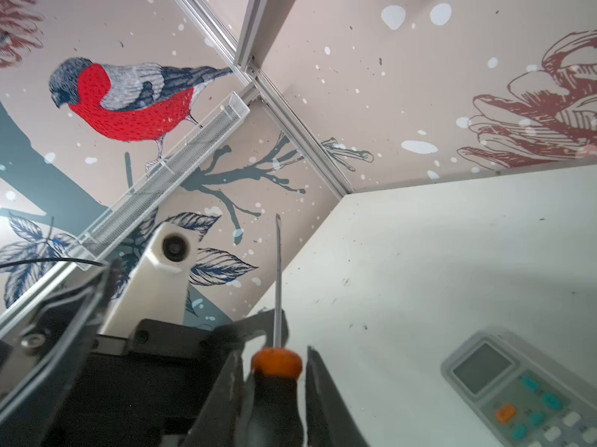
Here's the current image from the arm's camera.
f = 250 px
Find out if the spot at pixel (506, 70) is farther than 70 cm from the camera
No
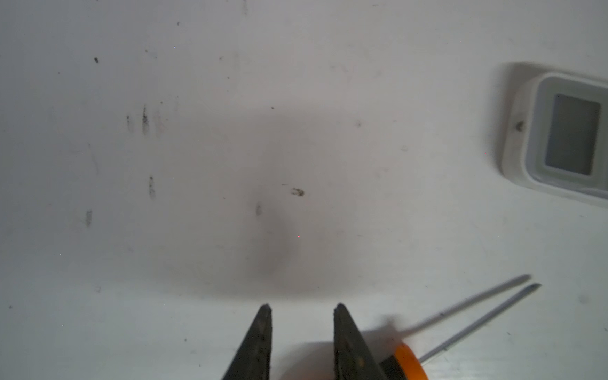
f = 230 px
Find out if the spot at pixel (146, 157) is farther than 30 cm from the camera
No
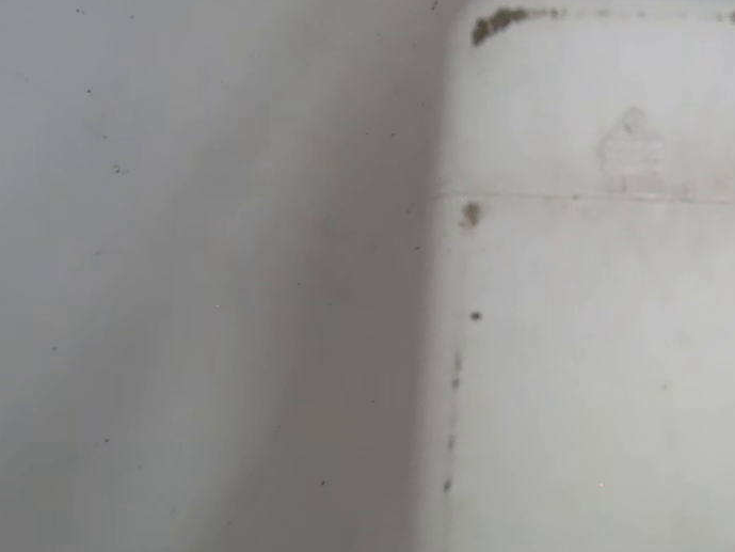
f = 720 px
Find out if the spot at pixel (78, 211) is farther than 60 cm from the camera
No
